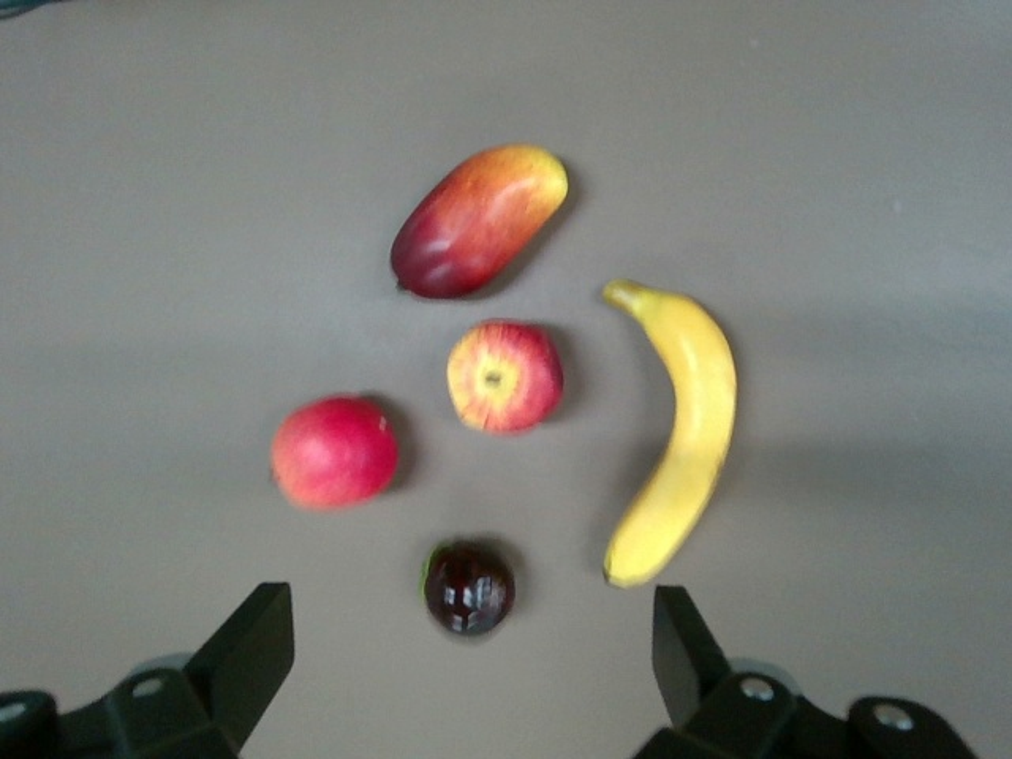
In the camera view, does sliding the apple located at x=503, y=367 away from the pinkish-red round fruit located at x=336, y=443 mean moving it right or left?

Right.

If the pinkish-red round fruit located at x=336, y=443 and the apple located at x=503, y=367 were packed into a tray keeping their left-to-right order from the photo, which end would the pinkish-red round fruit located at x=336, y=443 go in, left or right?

Left.

